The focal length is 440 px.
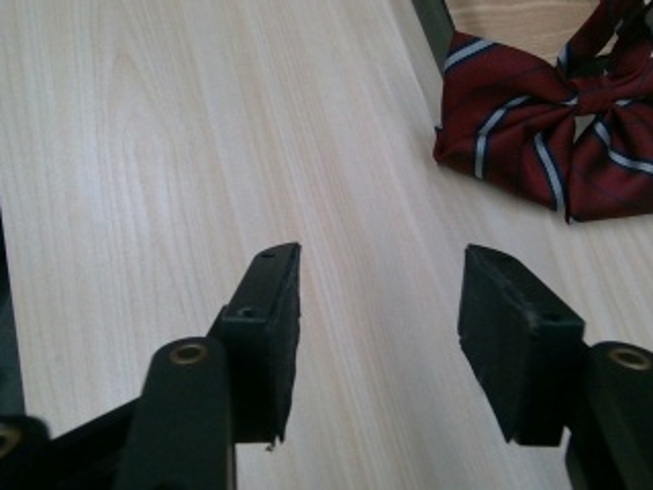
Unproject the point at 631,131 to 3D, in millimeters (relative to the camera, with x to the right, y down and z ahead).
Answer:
(138, -51, 195)

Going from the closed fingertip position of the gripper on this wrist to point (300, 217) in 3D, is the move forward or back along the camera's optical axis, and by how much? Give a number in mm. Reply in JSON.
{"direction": "forward", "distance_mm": 102}

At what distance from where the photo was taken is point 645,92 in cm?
19.1

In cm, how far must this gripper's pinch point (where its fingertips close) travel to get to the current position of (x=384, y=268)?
9.8

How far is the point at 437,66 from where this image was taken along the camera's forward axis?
234mm

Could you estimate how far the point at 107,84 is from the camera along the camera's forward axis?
0.23 metres

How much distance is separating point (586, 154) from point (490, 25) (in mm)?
85

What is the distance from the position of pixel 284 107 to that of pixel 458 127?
87 mm

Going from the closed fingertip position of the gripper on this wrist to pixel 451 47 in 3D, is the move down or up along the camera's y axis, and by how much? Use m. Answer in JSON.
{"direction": "up", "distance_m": 0.093}

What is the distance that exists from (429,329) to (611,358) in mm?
139

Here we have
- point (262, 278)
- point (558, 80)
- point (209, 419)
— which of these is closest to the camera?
point (209, 419)

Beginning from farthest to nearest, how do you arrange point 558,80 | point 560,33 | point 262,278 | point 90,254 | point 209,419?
1. point 560,33
2. point 90,254
3. point 558,80
4. point 262,278
5. point 209,419

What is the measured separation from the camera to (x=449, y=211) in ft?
0.71

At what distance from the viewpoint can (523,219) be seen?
21.6 centimetres

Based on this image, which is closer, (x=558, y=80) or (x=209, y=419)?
(x=209, y=419)

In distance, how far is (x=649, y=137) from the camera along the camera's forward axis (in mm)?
195

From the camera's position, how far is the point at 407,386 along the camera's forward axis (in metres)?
0.20

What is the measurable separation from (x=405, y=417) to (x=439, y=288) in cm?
6.0

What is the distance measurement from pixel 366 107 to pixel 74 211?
15.2cm

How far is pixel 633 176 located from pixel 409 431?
15.6 cm

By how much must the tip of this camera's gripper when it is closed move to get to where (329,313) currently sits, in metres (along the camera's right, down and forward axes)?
(-0.010, 0.023, 0.092)

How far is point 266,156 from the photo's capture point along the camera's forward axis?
22.1 centimetres

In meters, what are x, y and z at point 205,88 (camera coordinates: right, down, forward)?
(-0.062, -0.080, 0.229)

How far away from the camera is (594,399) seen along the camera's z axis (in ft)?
0.20

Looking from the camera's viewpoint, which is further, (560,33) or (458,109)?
(560,33)

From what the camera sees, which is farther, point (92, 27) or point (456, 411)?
point (92, 27)

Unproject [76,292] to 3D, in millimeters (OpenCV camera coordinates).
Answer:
(-114, 22, 204)
